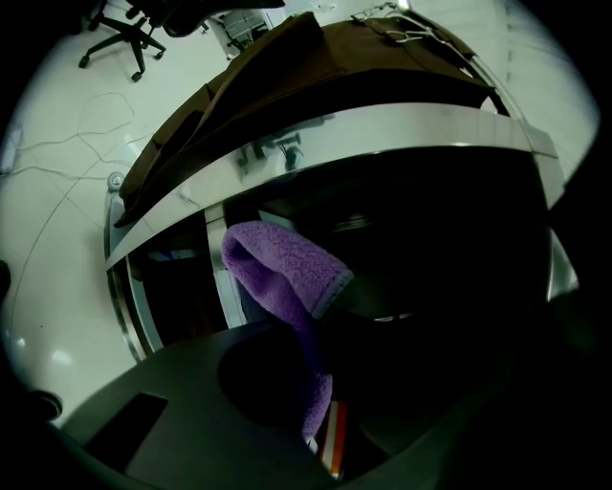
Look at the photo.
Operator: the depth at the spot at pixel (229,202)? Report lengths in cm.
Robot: 8cm
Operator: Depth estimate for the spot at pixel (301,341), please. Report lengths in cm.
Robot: 9cm
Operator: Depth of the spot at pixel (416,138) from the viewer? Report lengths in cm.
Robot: 5cm
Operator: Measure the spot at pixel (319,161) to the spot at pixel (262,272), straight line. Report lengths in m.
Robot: 0.08m
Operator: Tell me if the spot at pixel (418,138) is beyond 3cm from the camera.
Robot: yes
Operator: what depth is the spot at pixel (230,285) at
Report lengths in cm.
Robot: 10cm
